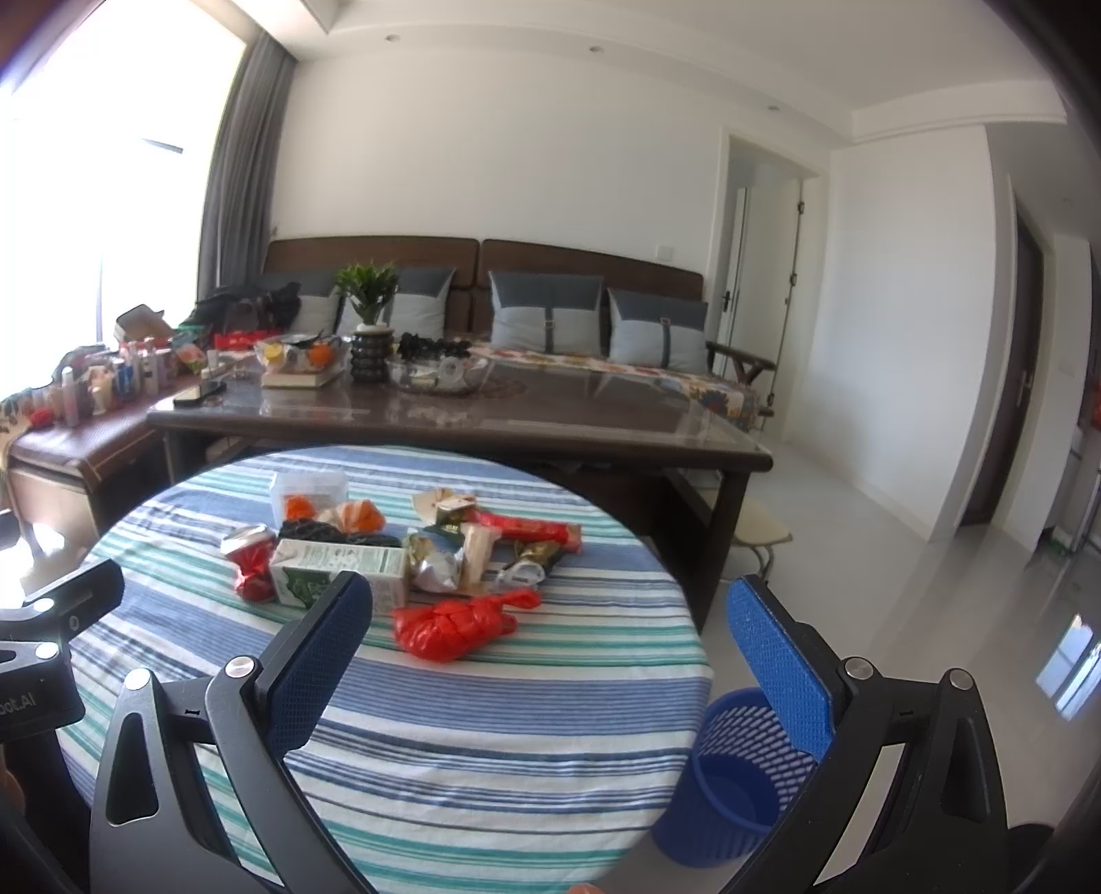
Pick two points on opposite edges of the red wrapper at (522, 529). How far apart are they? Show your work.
Real span ≈ 12.8 cm
Edge pixels: (465, 520), (580, 539)
Span in pixels = sqrt((580 - 465)^2 + (539 - 520)^2) = 117 px
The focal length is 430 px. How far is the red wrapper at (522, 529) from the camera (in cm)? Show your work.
Depth = focal length * real span / span in pixels = 430 * 12.8 / 117 = 47.0 cm
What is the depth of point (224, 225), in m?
1.557
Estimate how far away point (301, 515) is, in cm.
38.7
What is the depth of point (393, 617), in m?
0.297
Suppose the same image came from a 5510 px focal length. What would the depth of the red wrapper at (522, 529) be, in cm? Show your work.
Depth = focal length * real span / span in pixels = 5510 * 12.8 / 117 = 602.8 cm
